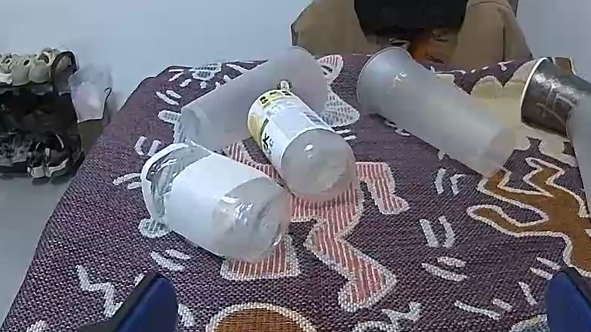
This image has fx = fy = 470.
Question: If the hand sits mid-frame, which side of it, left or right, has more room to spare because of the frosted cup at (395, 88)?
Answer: left

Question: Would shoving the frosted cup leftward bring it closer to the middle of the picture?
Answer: yes

